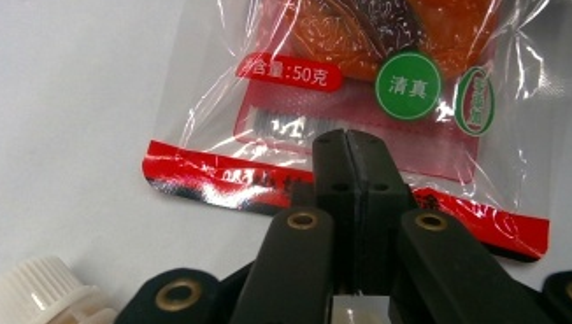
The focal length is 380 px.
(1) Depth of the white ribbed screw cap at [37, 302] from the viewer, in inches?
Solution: 3.6 inches.
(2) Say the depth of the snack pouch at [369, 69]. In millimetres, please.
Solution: 114 millimetres.
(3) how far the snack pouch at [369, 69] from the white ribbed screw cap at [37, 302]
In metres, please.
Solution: 0.105 metres.
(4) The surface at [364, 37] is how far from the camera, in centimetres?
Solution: 11.4 centimetres.
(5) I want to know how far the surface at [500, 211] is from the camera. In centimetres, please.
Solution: 10.6 centimetres.
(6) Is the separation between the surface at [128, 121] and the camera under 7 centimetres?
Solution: Nope.
